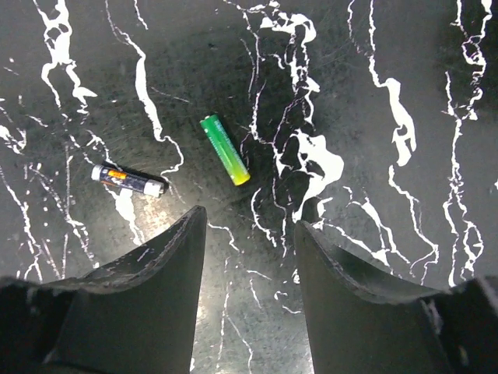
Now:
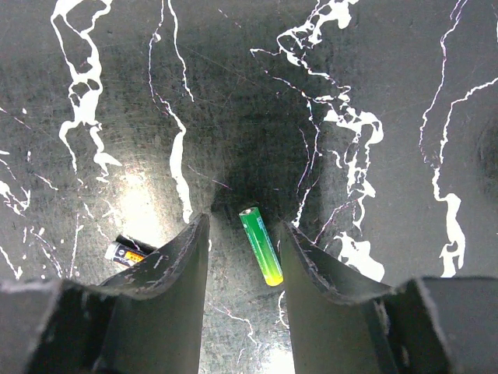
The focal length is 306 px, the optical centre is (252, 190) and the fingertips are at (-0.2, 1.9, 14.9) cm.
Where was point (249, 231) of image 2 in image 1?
[210, 135]
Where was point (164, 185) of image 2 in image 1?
[134, 108]
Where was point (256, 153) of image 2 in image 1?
[207, 66]
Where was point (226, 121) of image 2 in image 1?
[177, 41]
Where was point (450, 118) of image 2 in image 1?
[373, 7]
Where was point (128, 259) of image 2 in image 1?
[111, 176]
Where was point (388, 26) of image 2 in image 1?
out of view
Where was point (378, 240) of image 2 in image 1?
[331, 133]
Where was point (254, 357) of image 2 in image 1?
[239, 264]
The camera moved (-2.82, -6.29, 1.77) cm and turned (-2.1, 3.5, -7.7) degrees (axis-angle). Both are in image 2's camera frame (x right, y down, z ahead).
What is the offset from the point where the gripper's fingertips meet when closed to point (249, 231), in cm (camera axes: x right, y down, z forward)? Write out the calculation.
Same point in image 1: (210, 135)
Lens distortion: small
With the camera's turn undone = (210, 135) rotated by (2.1, -3.5, 7.7) degrees = (199, 116)
Parallax in y = 116 - 231 = -115 px
Pixels from centre = 116 - 190 = -74 px
Depth = (focal length * move down - pixels from centre * move ahead) / parallax = (306 * (-6.29) - (-74) * 1.77) / (-115) = (-1924.74 - (-130.98)) / (-115) = -1793.76 / (-115) = 15.6 cm
Right of the camera = (x - centre x) * depth / focal length = (249 - 252) * 15.6 / 306 = -0.2 cm
Down from the camera = (y - centre y) * depth / focal length = (231 - 190) * 15.6 / 306 = 2.1 cm
From the fingertips = (right, down, depth) - fingertips = (-0.2, 2.1, 15.6) - (-0.2, 1.9, 14.9) = (0.0, 0.2, 0.7) cm
Between the fingers? yes
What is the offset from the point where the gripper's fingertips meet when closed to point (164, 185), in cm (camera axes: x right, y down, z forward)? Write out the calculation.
Same point in image 1: (134, 108)
Lens distortion: small
With the camera's turn undone = (134, 108) rotated by (2.1, -3.5, 7.7) degrees = (124, 77)
Parallax in y = 77 - 185 = -108 px
Pixels from centre = 77 - 190 = -113 px
Depth = (focal length * move down - pixels from centre * move ahead) / parallax = (306 * (-6.29) - (-113) * 1.77) / (-108) = (-1924.74 - (-200.01)) / (-108) = -1724.73 / (-108) = 16.0 cm
Right of the camera = (x - centre x) * depth / focal length = (164 - 252) * 16.0 / 306 = -4.6 cm
Down from the camera = (y - centre y) * depth / focal length = (185 - 190) * 16.0 / 306 = -0.3 cm
From the fingertips = (right, down, depth) - fingertips = (-4.6, -0.3, 16.0) - (-0.2, 1.9, 14.9) = (-4.4, -2.2, 1.1) cm
Between the fingers? no
